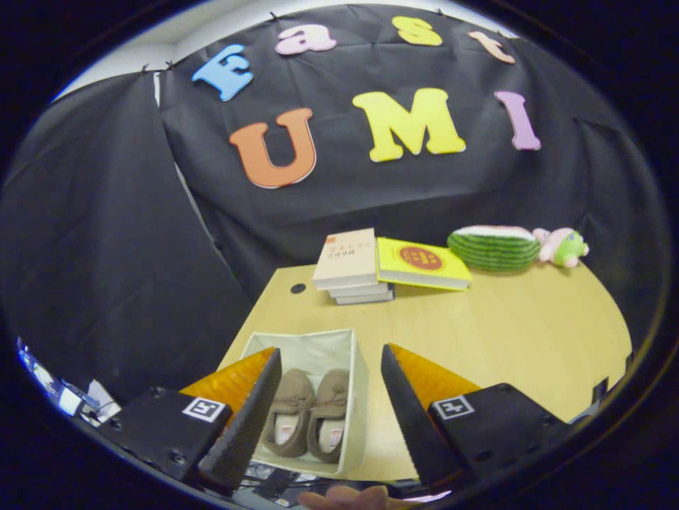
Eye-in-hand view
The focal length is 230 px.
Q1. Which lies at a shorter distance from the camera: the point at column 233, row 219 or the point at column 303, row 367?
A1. point at column 303, row 367

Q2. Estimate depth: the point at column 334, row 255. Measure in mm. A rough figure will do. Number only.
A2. 702

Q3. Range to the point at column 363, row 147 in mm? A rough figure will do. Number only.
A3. 742

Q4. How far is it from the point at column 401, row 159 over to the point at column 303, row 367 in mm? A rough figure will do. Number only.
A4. 786

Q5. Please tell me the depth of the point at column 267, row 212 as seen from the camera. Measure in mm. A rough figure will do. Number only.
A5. 898

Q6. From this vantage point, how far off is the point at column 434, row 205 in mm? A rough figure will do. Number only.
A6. 806

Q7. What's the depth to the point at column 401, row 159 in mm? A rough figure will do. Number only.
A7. 745

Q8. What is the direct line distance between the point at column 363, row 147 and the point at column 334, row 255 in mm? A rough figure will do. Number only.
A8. 452

